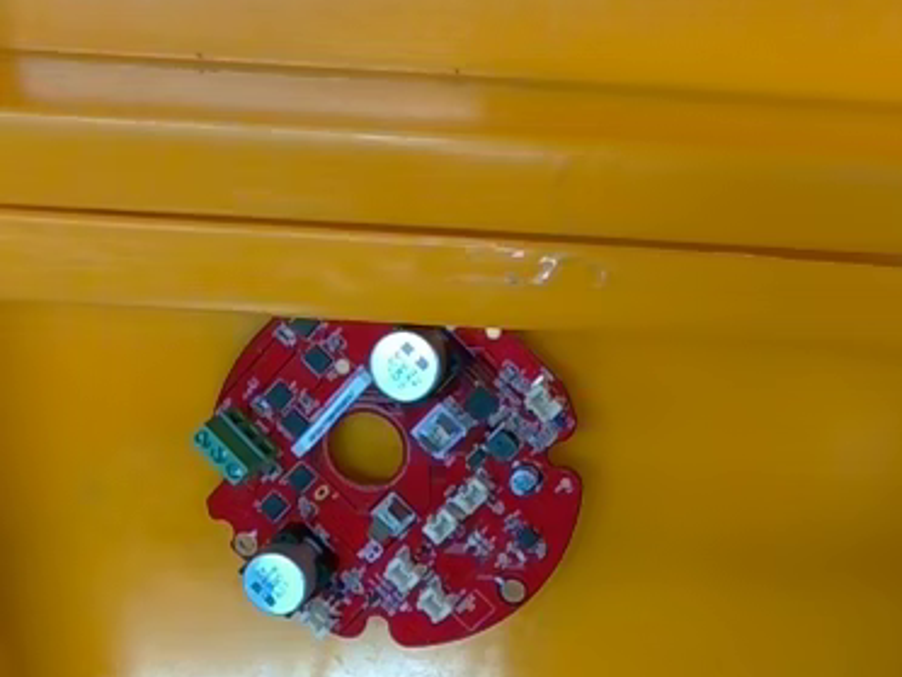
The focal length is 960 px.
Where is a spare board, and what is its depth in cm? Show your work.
Location: (389, 476)
Edge pixels: (222, 474), (580, 493)
Size in the image = √((580 − 222)² + (493 − 474)²) = 359 px
True size ≈ 8.5 cm
Depth = focal length × true size ÷ size in the image = 960 × 8.5 ÷ 359 = 22.7 cm
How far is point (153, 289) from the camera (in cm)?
15.7
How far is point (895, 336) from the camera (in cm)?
16.0
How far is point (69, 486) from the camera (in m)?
0.25
